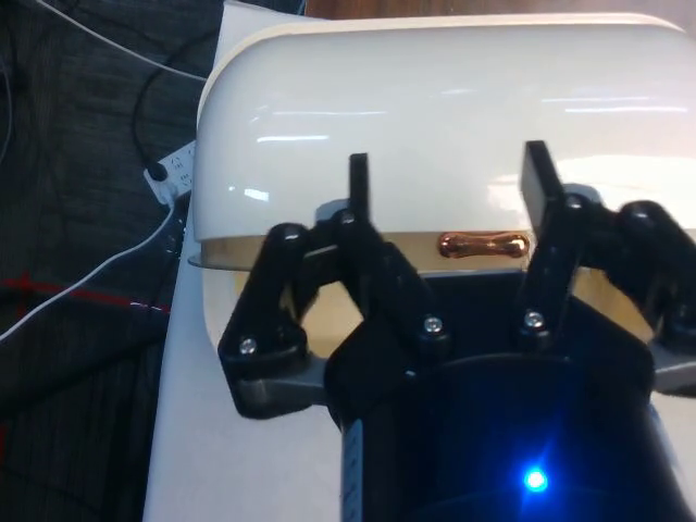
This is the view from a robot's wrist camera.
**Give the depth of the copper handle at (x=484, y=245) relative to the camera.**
Roughly 31.2cm.

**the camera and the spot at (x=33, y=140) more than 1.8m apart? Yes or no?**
no

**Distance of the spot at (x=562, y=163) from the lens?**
It's roughly 32.6cm from the lens.

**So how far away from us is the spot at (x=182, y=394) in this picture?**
That's 62.5cm.

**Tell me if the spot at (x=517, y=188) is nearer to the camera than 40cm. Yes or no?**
yes

